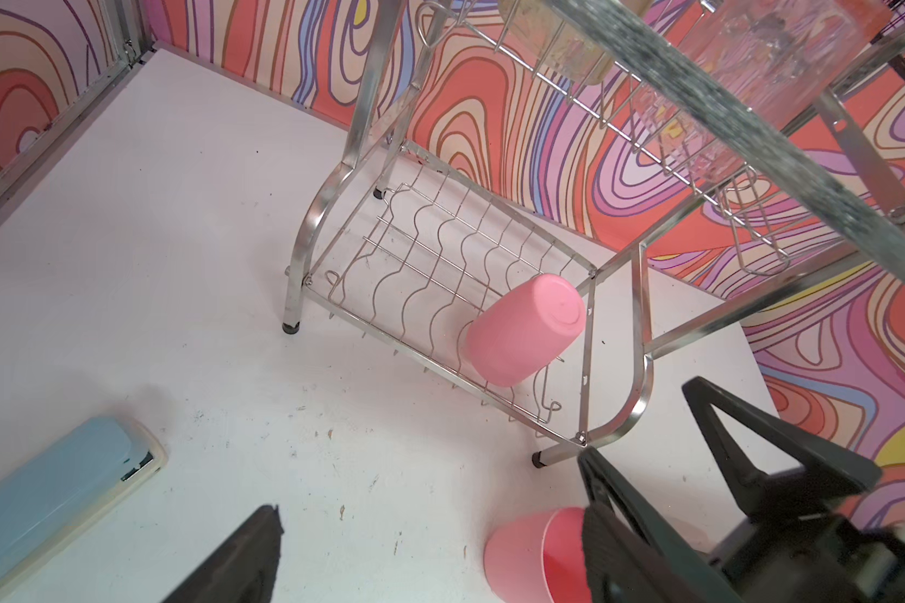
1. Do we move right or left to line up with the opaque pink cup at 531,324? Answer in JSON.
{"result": "right"}
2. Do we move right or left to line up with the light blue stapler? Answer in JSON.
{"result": "left"}
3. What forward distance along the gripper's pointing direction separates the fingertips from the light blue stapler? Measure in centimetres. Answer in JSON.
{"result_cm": 10.8}
